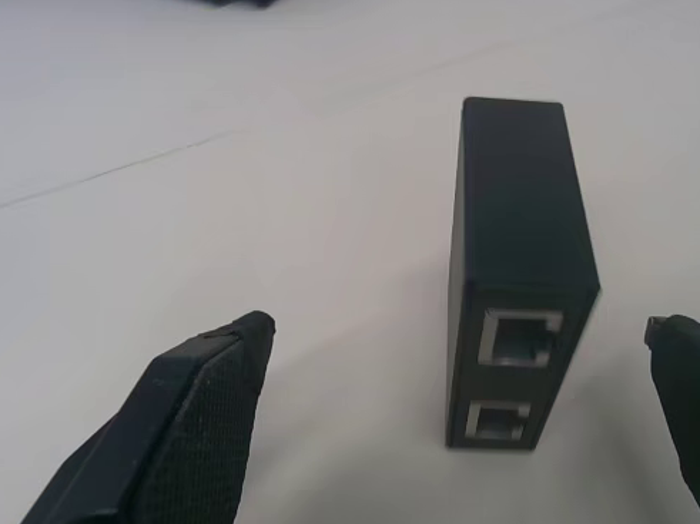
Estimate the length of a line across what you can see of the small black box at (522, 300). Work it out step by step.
Real span ≈ 7.1 cm
Endpoints: (516, 451), (532, 101)
Apparent span = sqrt((532 - 516)^2 + (451 - 101)^2) = 350 px
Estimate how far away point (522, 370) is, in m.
0.096
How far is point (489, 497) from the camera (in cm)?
11.7
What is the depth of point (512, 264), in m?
0.083
